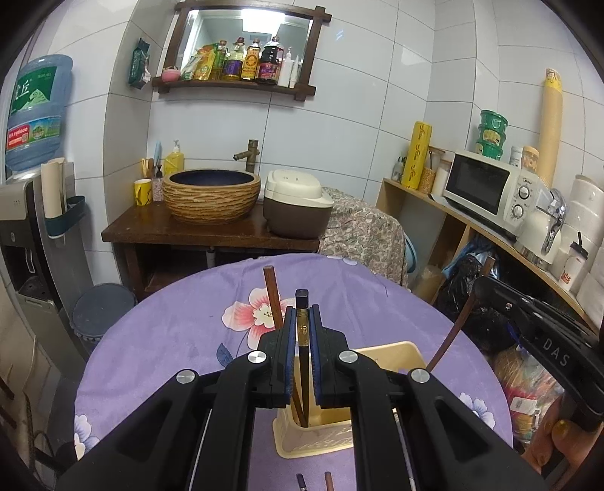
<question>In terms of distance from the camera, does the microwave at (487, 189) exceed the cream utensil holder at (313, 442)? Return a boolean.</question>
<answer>true</answer>
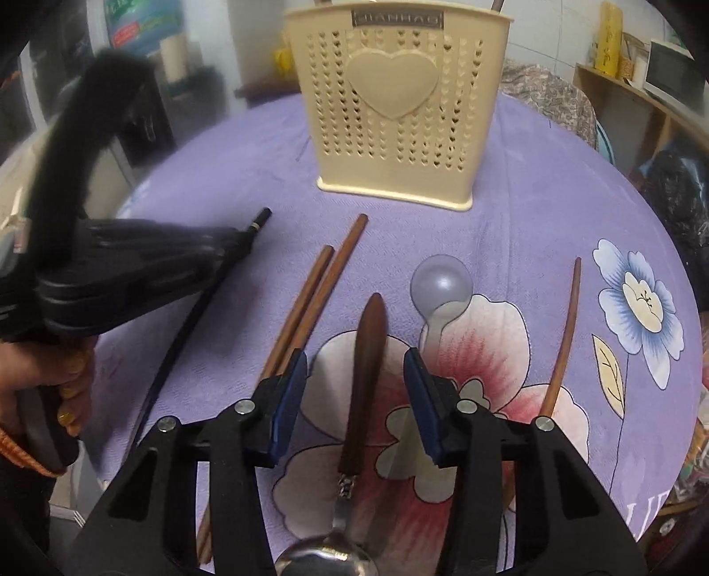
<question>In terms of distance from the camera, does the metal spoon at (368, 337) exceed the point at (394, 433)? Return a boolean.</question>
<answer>true</answer>
